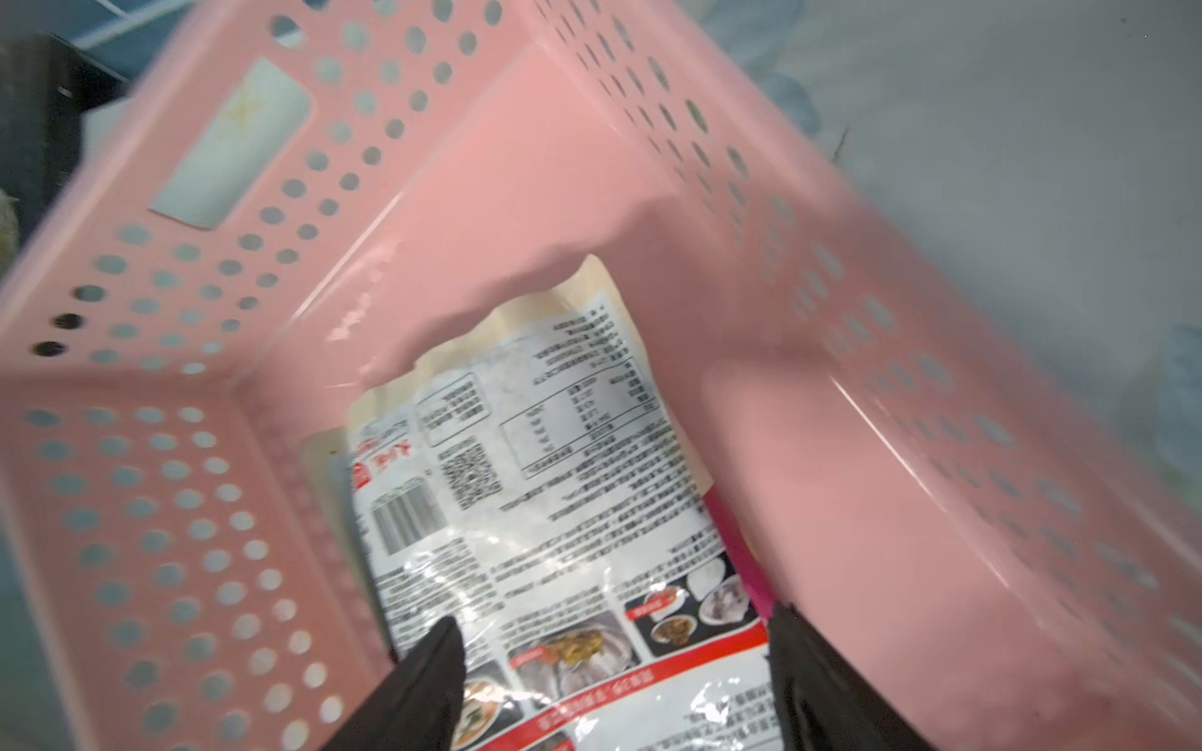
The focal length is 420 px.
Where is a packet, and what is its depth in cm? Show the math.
Pixel: (553, 468)
Opposite edges: (393, 645), (707, 492)
Apparent size = √((707 − 393)² + (645 − 492)²) = 349 px
Actual size ≈ 13.2 cm
Depth = focal length × actual size / apparent size = 420 × 13.2 / 349 = 15.9 cm
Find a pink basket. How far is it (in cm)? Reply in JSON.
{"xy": [195, 520], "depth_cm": 18.4}
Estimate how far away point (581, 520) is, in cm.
14.8
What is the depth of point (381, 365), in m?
0.206
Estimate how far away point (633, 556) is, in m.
0.148
